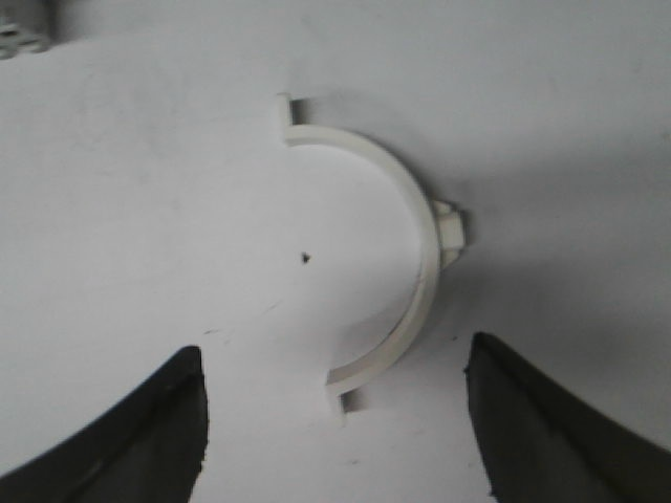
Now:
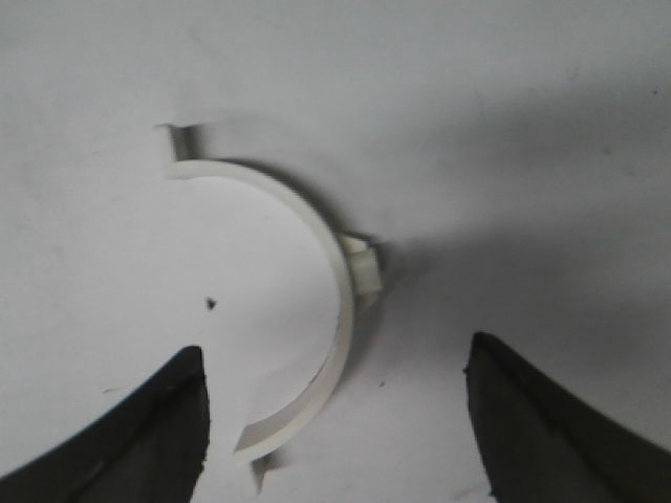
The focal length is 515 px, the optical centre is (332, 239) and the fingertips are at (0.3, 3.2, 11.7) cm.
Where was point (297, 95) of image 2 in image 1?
[395, 78]
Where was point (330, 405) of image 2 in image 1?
[409, 353]
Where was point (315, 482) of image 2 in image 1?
[392, 422]
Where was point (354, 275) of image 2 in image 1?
[441, 233]
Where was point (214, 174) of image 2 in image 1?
[320, 141]
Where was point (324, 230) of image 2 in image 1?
[417, 193]
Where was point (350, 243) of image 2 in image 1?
[439, 206]
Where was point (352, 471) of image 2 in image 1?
[426, 415]
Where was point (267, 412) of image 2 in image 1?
[352, 356]
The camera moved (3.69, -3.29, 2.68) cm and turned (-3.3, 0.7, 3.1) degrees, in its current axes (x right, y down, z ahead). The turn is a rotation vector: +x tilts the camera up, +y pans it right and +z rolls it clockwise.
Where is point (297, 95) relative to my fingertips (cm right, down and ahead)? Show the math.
In image 1: (395, 78)
Lens distortion: small
Without the rotation = (395, 78) rotated by (3.3, -0.7, -3.1) degrees = (380, 42)
Shift in x = 380 - 297 = 83 px
Pixels from centre = 380 - 332 = 48 px
Depth = (focal length · move right - pixels from centre · move ahead) / shift = (515 · 3.69 - 48 · 2.68) / 83 = (1900.35 - 128.64) / 83 = 1771.71 / 83 = 21.3 cm
Right of the camera = (x - centre x) · depth / focal length = (297 - 332) · 21.3 / 515 = -1.4 cm
Down from the camera = (y - centre y) · depth / focal length = (95 - 239) · 21.3 / 515 = -6.0 cm
From the fingertips = (right, down, depth) - fingertips = (-1.4, -6.0, 21.3) - (0.3, 3.2, 11.7) = (-1.7, -9.2, 9.6) cm
If I closed now, would that point be between the fingertips? no
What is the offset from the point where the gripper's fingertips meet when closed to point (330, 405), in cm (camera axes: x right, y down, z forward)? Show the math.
In image 1: (409, 353)
Lens distortion: small
Without the rotation = (409, 353) rotated by (3.3, -0.7, -3.1) degrees = (407, 318)
Shift in y = 318 - 405 = -87 px
Pixels from centre = 318 - 239 = 79 px
Depth = (focal length · move down - pixels from centre · move ahead) / shift = (515 · (-3.29) - 79 · 2.68) / (-87) = (-1694.35 - 211.72) / (-87) = -1906.07 / (-87) = 21.9 cm
Right of the camera = (x - centre x) · depth / focal length = (330 - 332) · 21.9 / 515 = -0.1 cm
Down from the camera = (y - centre y) · depth / focal length = (405 - 239) · 21.9 / 515 = 7.1 cm
From the fingertips = (right, down, depth) - fingertips = (-0.1, 7.1, 21.9) - (0.3, 3.2, 11.7) = (-0.4, 3.9, 10.2) cm
If I closed now, would that point be between the fingertips? no
